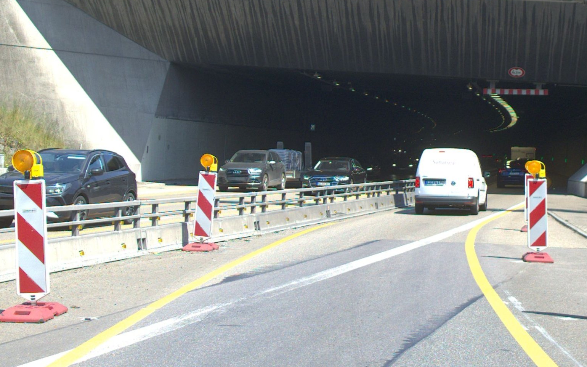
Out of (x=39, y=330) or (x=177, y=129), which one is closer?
(x=39, y=330)

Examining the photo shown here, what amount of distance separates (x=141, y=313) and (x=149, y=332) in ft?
4.10

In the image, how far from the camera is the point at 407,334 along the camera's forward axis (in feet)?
37.3

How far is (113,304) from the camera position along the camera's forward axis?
13024 millimetres

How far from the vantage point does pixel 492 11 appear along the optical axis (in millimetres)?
56757

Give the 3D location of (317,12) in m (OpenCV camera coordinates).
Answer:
(1.07, -7.66, 58.81)

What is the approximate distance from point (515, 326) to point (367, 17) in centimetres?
4716

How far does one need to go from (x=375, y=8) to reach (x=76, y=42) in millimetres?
13702

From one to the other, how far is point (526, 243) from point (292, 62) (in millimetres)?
39384

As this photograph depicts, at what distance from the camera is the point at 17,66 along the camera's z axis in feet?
187

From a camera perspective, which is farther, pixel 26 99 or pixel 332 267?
pixel 26 99

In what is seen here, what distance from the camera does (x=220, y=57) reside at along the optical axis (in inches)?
2465

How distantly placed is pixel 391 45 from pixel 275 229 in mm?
35439

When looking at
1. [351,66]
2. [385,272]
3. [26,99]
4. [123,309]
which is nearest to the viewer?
[123,309]

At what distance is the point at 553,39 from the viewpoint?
190ft

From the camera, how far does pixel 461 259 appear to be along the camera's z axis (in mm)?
19461

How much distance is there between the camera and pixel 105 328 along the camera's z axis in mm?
11430

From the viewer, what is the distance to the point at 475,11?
5704 cm

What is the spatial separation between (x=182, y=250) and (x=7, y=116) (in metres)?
35.7

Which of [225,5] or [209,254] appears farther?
[225,5]

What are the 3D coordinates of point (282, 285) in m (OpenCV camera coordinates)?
(-0.13, 1.17, 15.18)

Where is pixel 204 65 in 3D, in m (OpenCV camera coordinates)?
(-4.57, -5.98, 66.76)

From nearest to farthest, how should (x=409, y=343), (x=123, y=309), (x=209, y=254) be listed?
(x=409, y=343), (x=123, y=309), (x=209, y=254)
